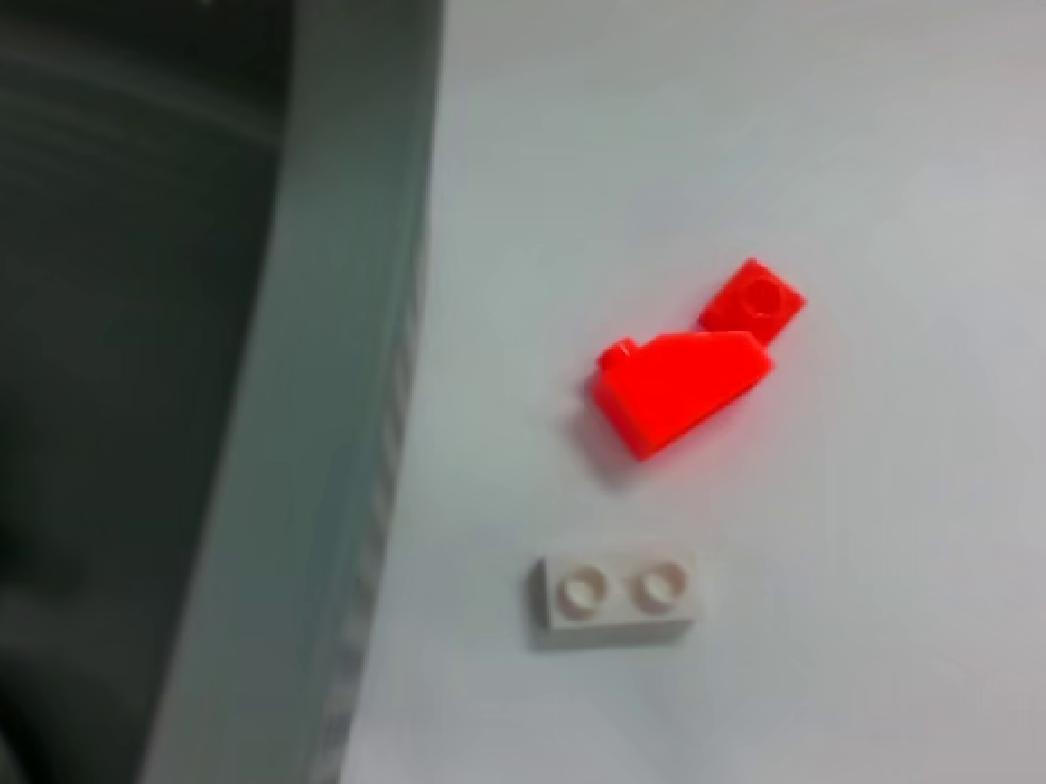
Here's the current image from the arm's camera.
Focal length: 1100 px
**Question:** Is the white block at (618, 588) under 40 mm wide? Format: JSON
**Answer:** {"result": true}

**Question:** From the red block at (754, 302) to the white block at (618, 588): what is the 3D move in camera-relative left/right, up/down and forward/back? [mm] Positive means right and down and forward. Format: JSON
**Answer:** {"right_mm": -31, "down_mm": 60, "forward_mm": -15}

